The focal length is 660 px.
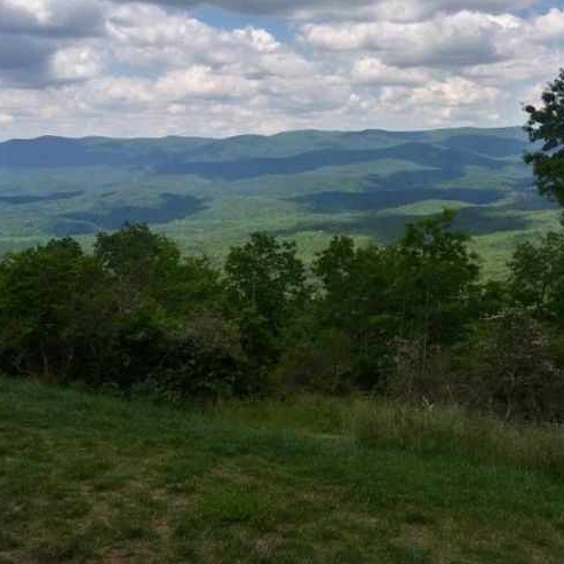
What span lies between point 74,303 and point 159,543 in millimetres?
11149

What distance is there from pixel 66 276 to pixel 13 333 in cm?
179

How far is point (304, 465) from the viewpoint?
26.1 ft

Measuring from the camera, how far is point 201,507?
21.1 ft

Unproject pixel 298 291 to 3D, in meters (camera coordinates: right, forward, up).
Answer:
(1.05, 42.49, -0.60)

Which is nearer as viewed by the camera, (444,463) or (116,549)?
(116,549)

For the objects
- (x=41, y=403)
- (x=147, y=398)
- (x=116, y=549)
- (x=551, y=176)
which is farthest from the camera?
(x=551, y=176)

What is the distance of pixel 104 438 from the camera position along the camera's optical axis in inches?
355

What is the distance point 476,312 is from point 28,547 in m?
26.3

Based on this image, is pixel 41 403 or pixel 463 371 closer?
pixel 41 403

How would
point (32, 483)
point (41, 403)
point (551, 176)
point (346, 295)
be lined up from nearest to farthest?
1. point (32, 483)
2. point (41, 403)
3. point (551, 176)
4. point (346, 295)

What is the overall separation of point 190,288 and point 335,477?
27.5 m

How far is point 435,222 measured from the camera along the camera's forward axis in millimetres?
29863

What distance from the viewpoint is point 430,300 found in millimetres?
29820

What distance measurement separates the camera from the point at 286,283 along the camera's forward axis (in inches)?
1618

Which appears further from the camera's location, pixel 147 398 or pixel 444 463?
pixel 147 398

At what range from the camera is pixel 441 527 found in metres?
6.23

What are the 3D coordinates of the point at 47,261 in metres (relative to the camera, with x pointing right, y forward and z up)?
(-5.58, 15.91, 0.48)

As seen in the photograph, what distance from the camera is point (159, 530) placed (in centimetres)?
602

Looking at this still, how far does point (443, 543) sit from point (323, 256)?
97.5 ft

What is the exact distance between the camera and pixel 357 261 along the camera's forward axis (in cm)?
3381

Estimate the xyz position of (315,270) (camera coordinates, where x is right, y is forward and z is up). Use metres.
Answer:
(1.82, 35.65, 0.61)

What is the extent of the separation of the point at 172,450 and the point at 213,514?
2.39 metres
